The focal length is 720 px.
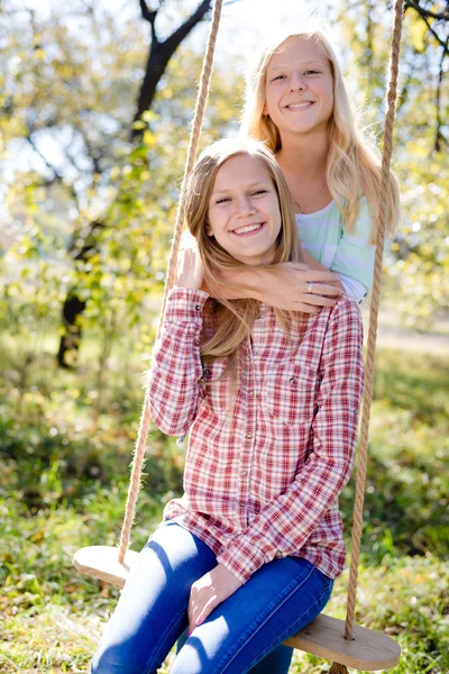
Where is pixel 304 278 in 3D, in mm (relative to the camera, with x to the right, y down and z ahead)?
(215, -158, 1917)

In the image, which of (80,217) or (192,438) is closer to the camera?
(192,438)

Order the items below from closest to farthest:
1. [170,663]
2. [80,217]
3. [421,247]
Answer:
[170,663] → [80,217] → [421,247]

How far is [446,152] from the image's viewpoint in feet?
17.2

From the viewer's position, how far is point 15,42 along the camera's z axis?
780 centimetres

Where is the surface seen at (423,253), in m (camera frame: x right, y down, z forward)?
(1.92, -0.81, 6.89)

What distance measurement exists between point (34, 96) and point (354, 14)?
4628 millimetres

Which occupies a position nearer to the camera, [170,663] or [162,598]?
[162,598]

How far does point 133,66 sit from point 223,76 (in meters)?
1.58

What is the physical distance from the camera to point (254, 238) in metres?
1.93

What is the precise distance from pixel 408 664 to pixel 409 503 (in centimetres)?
217

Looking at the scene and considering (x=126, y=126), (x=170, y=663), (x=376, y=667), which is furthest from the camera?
(x=126, y=126)

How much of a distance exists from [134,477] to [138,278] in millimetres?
2815

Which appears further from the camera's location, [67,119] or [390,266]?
[67,119]

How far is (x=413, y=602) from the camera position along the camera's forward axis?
9.86 feet

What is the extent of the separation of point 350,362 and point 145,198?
3.57 metres

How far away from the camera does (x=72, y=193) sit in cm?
715

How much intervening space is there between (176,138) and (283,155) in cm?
335

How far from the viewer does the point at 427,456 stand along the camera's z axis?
5.75 m

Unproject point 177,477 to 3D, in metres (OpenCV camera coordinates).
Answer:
(-0.30, 0.92, 4.66)

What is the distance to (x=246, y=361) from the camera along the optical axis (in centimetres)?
200

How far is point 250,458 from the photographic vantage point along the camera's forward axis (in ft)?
6.25

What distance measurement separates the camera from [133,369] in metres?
7.35
